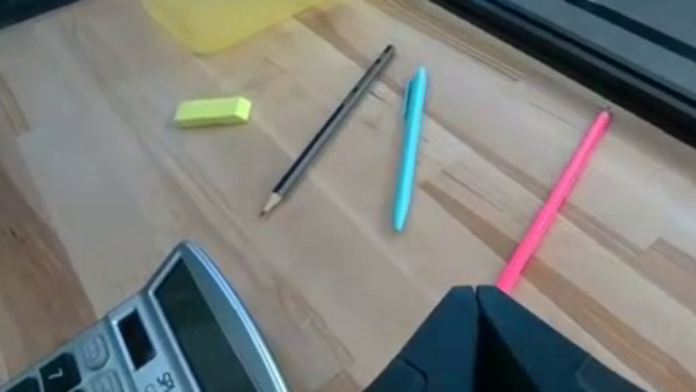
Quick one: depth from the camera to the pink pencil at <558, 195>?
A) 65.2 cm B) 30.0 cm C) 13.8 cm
B) 30.0 cm
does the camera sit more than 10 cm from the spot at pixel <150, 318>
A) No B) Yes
B) Yes
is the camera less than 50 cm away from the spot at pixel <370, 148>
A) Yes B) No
A) Yes
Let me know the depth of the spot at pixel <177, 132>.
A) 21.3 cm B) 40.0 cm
B) 40.0 cm
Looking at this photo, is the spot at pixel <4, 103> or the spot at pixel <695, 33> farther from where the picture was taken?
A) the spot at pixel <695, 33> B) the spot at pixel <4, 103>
A) the spot at pixel <695, 33>
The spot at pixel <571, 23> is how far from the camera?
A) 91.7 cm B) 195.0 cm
B) 195.0 cm
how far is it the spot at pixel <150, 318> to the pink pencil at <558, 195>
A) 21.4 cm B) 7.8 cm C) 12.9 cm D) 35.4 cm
A) 21.4 cm
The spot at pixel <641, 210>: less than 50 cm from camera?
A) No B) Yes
B) Yes
